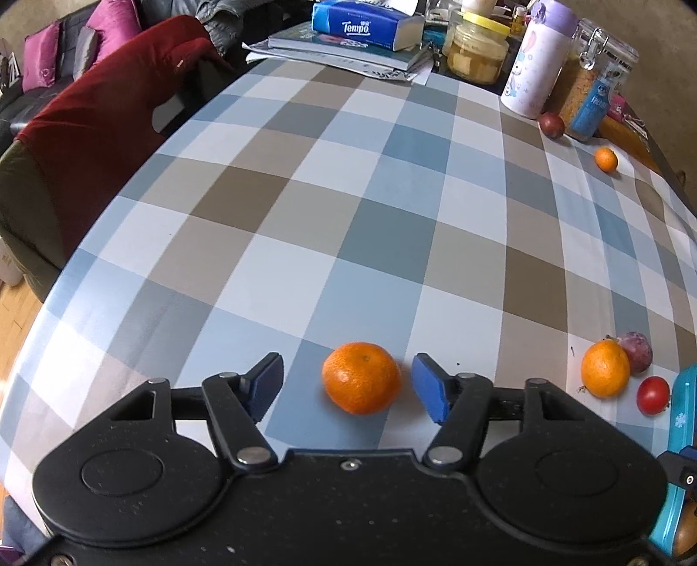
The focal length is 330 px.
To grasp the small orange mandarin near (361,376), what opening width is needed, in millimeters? approx. 42 millimeters
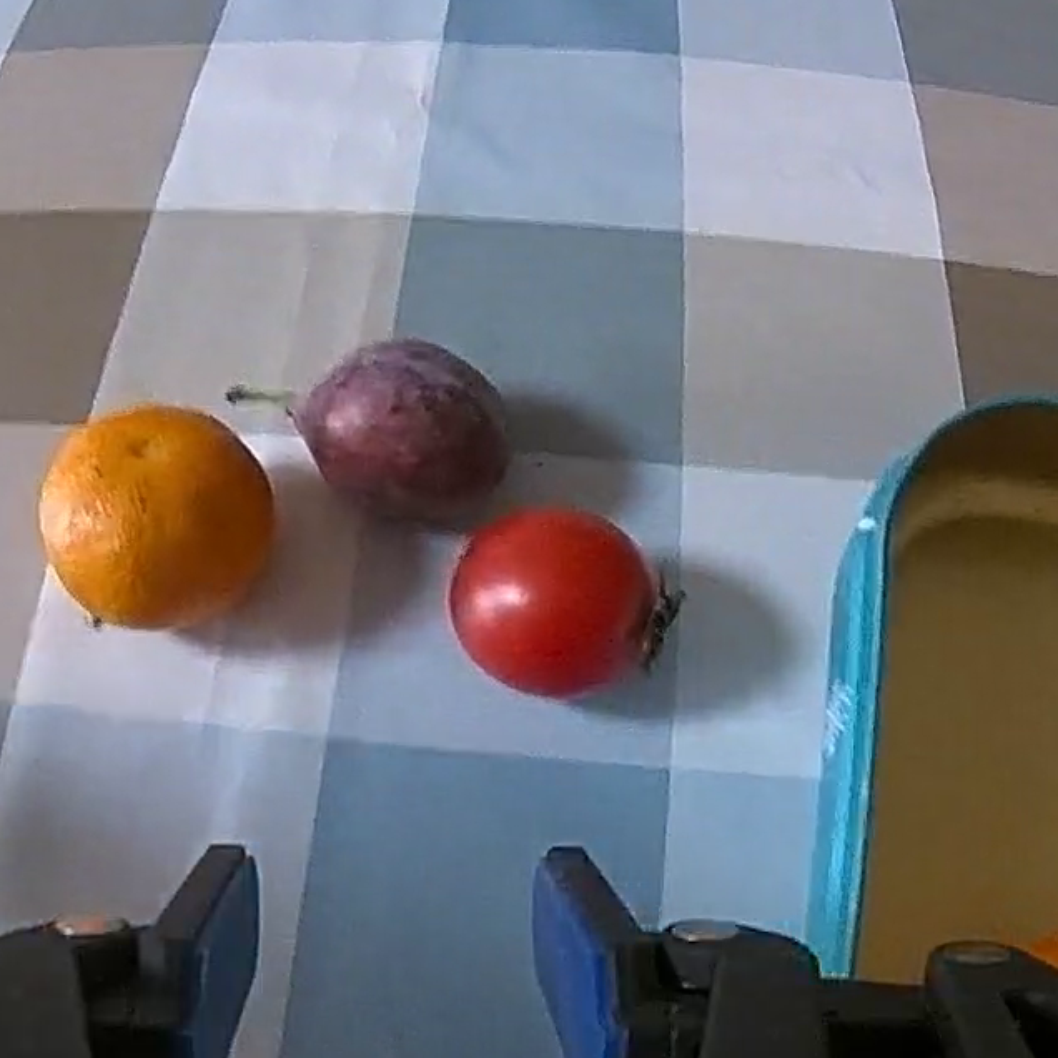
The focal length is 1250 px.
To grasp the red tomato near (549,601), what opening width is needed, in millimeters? approx. 35 millimeters
